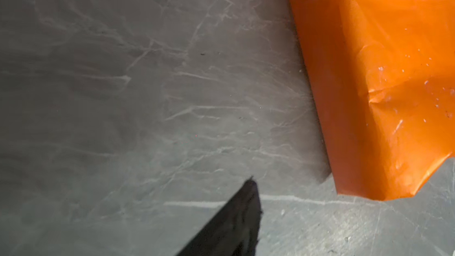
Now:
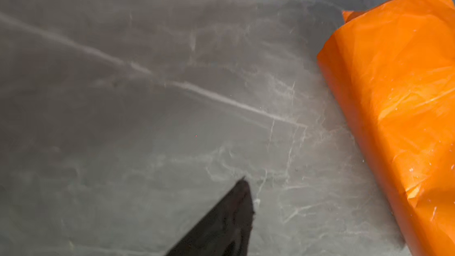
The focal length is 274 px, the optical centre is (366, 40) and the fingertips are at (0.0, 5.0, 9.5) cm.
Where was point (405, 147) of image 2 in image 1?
[379, 39]
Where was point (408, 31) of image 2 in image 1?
out of view
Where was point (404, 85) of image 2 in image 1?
out of view
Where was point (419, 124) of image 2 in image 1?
[400, 21]
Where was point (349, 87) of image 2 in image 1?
out of view
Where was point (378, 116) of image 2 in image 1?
out of view
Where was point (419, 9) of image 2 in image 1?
out of view
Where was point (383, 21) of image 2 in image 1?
out of view
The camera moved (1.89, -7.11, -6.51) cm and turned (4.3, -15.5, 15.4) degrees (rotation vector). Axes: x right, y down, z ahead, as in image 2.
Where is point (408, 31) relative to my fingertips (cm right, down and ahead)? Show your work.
In image 1: out of view, so can't triangulate
Estimated depth ~ 24.6 cm
Right of the camera = (x - centre x) * depth / focal length = (408 - 366) * 24.6 / 274 = 3.8 cm
Down from the camera = (y - centre y) * depth / focal length = (31 - 40) * 24.6 / 274 = -0.8 cm
From the fingertips = (right, down, depth) - fingertips = (3.8, -0.8, 24.6) - (0.0, 5.0, 9.5) = (3.8, -5.8, 15.1) cm
Is that point where the fingertips would close? no
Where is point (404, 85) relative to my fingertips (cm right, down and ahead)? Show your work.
In image 1: out of view, so can't triangulate
Estimated depth ~ 23.1 cm
Right of the camera ~ 3.2 cm
Down from the camera ~ 3.6 cm
From the fingertips = (right, down, depth) - fingertips = (3.2, 3.6, 23.1) - (0.0, 5.0, 9.5) = (3.2, -1.4, 13.6) cm
Is that point where the fingertips would close? no
